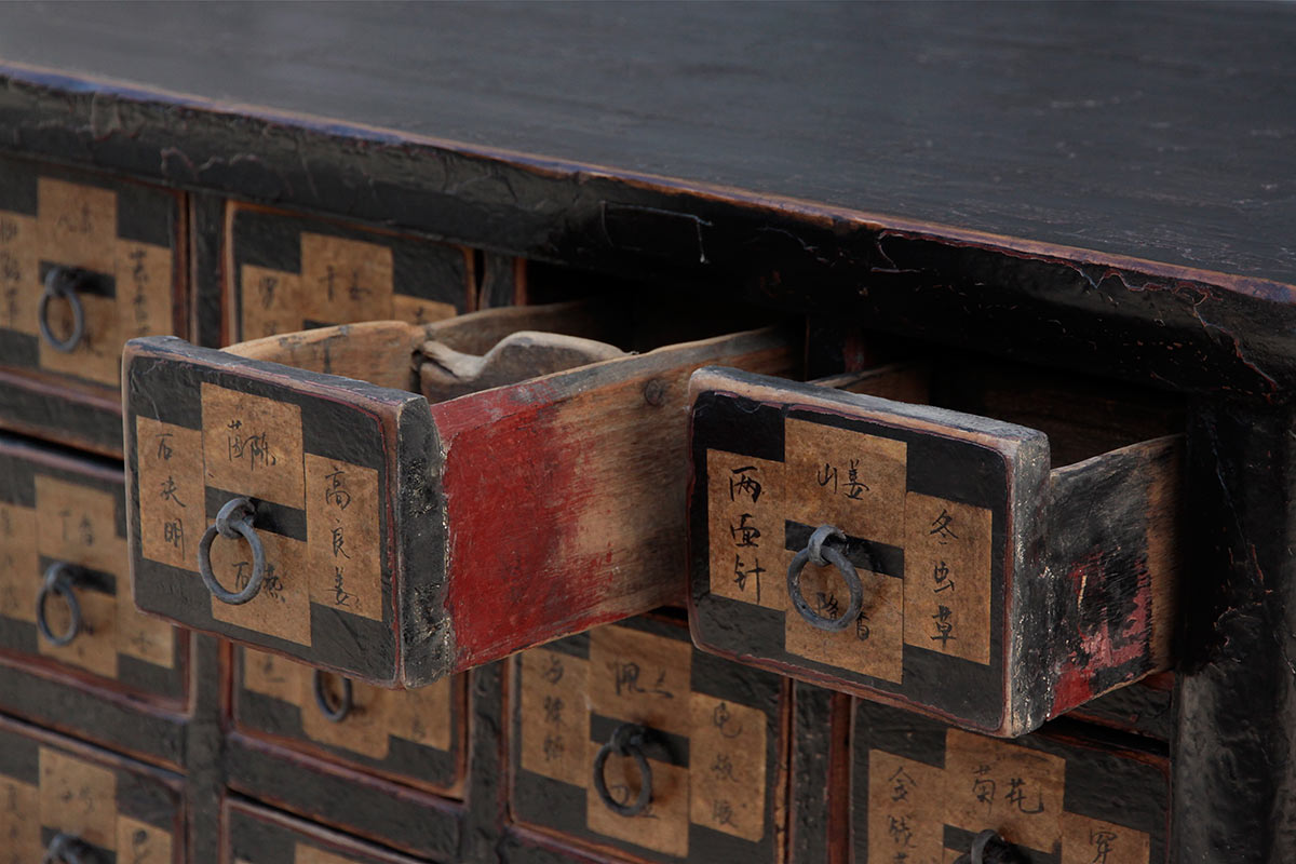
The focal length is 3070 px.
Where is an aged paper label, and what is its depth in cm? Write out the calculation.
Location: (947, 577)
Endpoints: (940, 499), (955, 656)
Size in the image = √((955 − 940)² + (656 − 499)²) = 158 px
Actual size ≈ 5.8 cm
Distance from the camera = focal length × actual size ÷ size in the image = 3070 × 5.8 ÷ 158 = 112.7 cm
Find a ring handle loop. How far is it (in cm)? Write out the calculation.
Location: (232, 530)
Endpoints: (232, 605), (234, 498)
Size in the image = √((234 − 232)² + (605 − 498)²) = 107 px
Actual size ≈ 4.2 cm
Distance from the camera = focal length × actual size ÷ size in the image = 3070 × 4.2 ÷ 107 = 120.5 cm
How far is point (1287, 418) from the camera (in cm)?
114.6
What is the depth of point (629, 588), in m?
1.256
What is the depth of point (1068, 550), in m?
1.141
